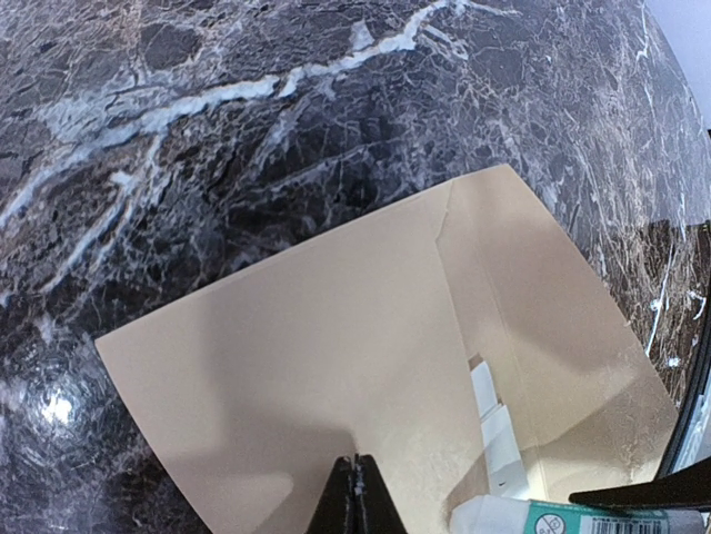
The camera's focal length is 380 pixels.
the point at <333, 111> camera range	10.1 cm
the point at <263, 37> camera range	9.4 cm
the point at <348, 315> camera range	9.8 cm
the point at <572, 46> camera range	16.5 cm
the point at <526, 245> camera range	11.4 cm
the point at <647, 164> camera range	19.4 cm
